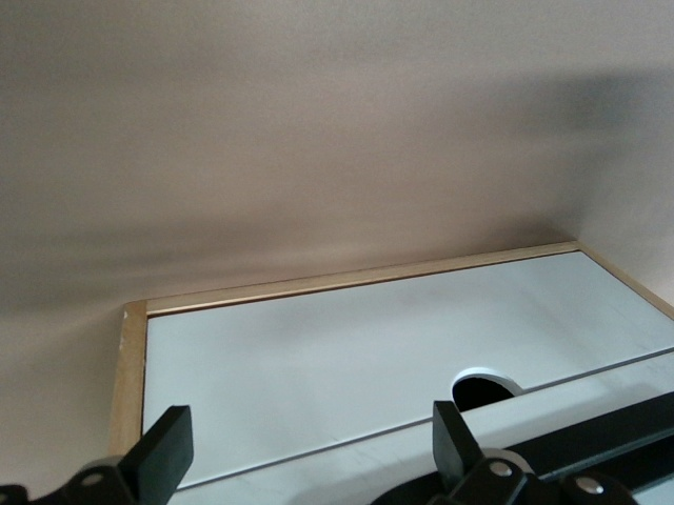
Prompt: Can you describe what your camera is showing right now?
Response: I see a white panel with a light wooden edge, set against a plain surface with soft shadows. There is a round dark hole in the panel. Black gripper parts reach in along the bottom of the view.

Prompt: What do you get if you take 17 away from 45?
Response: Taking 17 away from 45 leaves 28.

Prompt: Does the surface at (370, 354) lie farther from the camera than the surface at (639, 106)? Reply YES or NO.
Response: NO

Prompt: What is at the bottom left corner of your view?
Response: A black gripper finger

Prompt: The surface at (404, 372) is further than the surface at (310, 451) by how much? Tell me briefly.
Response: The gap is 38 millimetres.

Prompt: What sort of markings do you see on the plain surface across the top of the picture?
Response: Soft, blurry shadows

